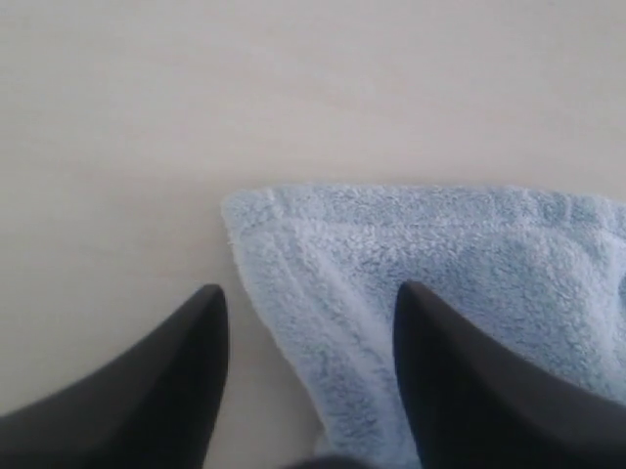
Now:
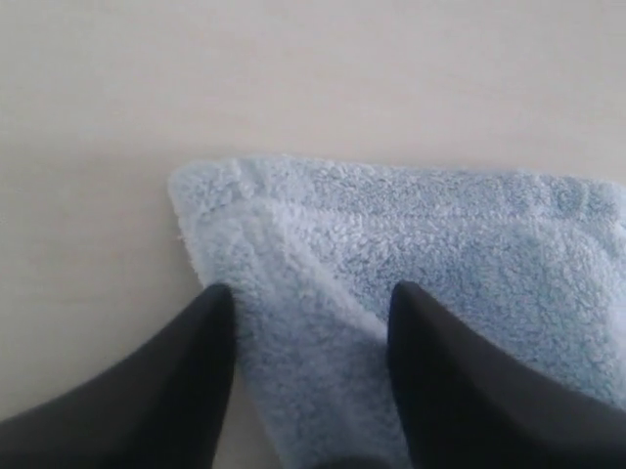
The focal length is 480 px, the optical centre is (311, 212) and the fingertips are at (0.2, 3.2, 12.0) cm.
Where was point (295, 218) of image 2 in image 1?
[317, 231]
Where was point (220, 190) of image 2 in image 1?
[258, 211]
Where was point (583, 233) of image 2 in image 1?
[567, 238]
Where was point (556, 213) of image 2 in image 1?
[542, 222]
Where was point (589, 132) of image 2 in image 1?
[585, 150]
